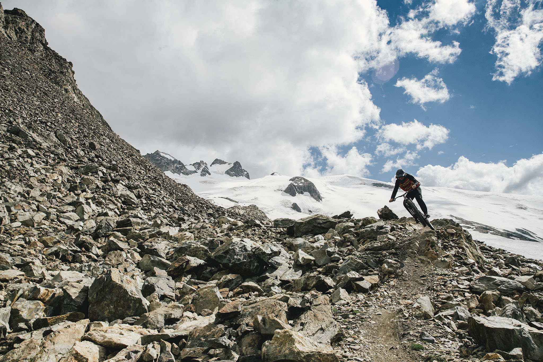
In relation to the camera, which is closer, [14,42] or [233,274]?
[233,274]

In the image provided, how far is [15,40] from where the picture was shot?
30.0 m

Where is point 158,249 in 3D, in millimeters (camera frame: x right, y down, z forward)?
(-4831, 2922, 10570)

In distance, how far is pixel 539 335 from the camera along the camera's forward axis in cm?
411

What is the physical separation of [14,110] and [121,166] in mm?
8305

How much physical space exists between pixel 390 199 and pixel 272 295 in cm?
839

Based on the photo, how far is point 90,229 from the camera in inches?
452

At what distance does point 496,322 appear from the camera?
4.41 meters

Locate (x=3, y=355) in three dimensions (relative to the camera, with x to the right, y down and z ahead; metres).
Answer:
(-4.41, 2.88, 4.07)

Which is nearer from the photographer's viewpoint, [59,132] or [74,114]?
[59,132]

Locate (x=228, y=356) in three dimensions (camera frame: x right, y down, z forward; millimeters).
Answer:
(-731, 2950, 4172)

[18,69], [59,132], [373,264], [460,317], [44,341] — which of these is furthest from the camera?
[18,69]

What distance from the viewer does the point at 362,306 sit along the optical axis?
20.0 ft

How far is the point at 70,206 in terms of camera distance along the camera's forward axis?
1305 centimetres

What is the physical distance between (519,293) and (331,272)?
15.7 ft

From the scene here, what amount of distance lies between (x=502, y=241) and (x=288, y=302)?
68.0 m

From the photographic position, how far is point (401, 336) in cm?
484

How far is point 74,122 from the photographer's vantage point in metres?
24.7

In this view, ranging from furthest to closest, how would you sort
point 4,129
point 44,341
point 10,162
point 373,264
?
point 4,129 → point 10,162 → point 373,264 → point 44,341

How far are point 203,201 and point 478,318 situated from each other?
2434cm

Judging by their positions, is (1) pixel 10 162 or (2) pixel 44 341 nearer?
(2) pixel 44 341

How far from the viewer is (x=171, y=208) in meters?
20.2

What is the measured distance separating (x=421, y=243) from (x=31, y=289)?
38.3ft
